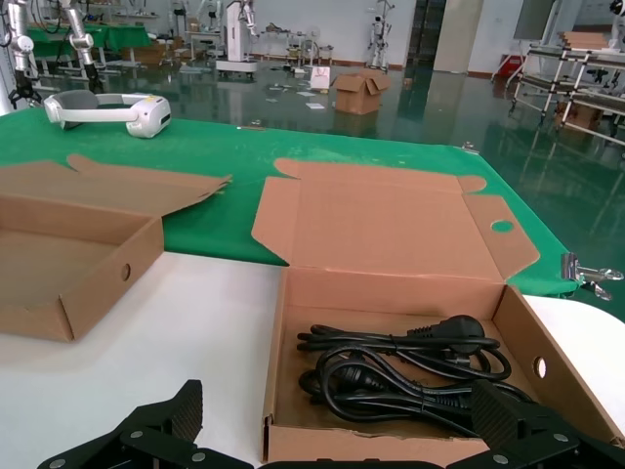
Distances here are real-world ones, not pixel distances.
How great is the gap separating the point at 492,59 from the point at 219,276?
6344 mm

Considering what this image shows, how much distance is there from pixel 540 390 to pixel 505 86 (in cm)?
621.4

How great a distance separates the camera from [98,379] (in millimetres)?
323

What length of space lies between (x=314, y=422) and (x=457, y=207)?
1.108 ft

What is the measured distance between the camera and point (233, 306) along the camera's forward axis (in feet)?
1.365

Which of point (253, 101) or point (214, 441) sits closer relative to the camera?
point (214, 441)

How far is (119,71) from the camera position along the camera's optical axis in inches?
205.39

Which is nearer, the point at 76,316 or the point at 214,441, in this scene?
the point at 214,441

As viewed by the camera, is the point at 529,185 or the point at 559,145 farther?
the point at 559,145

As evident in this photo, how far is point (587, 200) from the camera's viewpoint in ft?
8.899

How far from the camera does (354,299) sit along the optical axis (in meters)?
0.416

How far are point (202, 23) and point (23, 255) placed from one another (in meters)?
6.838

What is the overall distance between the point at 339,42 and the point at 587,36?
331.9 cm

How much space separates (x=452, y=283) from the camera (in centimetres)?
40.6

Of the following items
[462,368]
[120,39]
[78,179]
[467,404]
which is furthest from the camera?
[120,39]

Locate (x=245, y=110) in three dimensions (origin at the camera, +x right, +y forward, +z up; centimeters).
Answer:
(-70.3, 391.3, 128.3)

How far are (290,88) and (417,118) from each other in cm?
177.4

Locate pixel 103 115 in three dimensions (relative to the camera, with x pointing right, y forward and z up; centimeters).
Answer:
(-44.0, 78.9, 25.1)

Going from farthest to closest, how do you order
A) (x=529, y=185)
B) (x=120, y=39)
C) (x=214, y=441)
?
(x=120, y=39) > (x=529, y=185) > (x=214, y=441)

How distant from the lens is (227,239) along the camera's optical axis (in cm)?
50.8

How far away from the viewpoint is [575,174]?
3.117 meters

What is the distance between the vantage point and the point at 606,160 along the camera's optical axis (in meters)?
3.481

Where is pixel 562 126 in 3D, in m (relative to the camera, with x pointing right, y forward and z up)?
(2.704, 4.114, 1.192)
